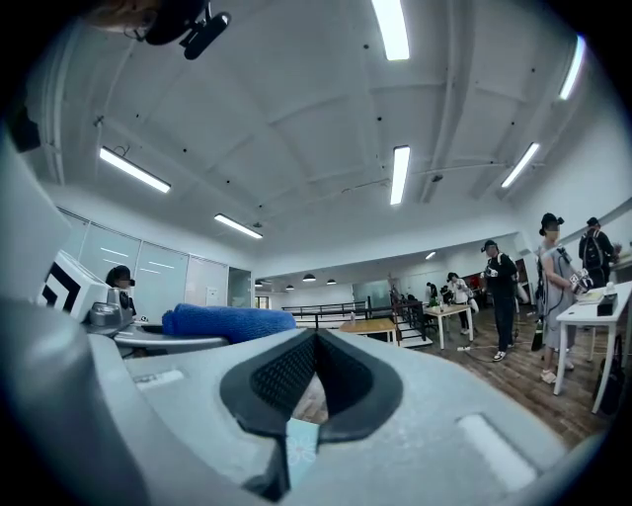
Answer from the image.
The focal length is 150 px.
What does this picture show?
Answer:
A fisheye view past a grey and black gripper shows a rolled blue towel-like item nearby and a large room with several people standing near white tables.
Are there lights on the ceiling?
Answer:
Yes, several long lights are on the ceiling.
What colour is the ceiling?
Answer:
White or pale grey.
how far is it the spot at pixel <404, 255> to the spot at pixel <227, 321>
(Unit: metres)
Answer:
3.85
